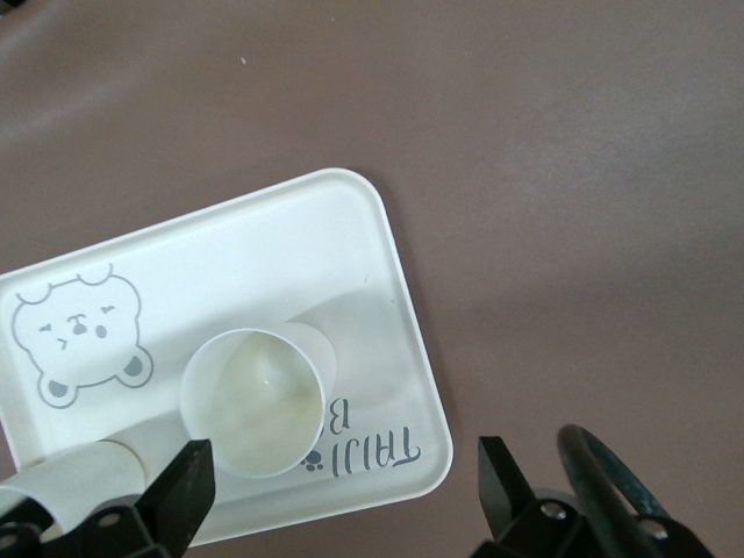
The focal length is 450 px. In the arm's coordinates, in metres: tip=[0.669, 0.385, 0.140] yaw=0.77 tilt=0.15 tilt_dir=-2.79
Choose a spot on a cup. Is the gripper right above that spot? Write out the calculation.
Cup: pixel (257, 384)
Going straight down, the gripper lands at: (384, 359)
Offset right in the picture: about -0.087 m
Offset up in the picture: about -0.018 m
Picture right, in the arm's axes = (cos(yaw), sin(yaw)) = (cos(0.77), sin(0.77)) = (0.718, 0.696)
Picture up, in the arm's axes = (-sin(yaw), cos(yaw)) = (-0.696, 0.718)
Move = offset right * picture right + offset up * picture up = -0.087 * (0.718, 0.696) + (-0.018) * (-0.696, 0.718) = (-0.050, -0.073) m
Target = tip + move = (0.669, 0.385) + (-0.050, -0.073) = (0.619, 0.312) m
Distance to move = sqrt((-0.050)^2 + (-0.073)^2) = 0.088 m
Lined up (within 0.02 m)? 0.088 >= 0.02, so no
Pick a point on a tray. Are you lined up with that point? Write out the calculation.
Tray: pixel (105, 322)
Going straight down, the gripper lands at: (384, 359)
Offset right in the picture: about -0.200 m
Offset up in the picture: about 0.023 m
Picture right, in the arm's axes = (cos(yaw), sin(yaw)) = (cos(0.77), sin(0.77)) = (0.718, 0.696)
Picture up, in the arm's axes = (-sin(yaw), cos(yaw)) = (-0.696, 0.718)
Move = offset right * picture right + offset up * picture up = -0.200 * (0.718, 0.696) + 0.023 * (-0.696, 0.718) = (-0.160, -0.123) m
Target = tip + move = (0.669, 0.385) + (-0.160, -0.123) = (0.509, 0.262) m
Distance to move = sqrt((-0.160)^2 + (-0.123)^2) = 0.202 m
Lined up (within 0.02 m)? 0.202 >= 0.02, so no
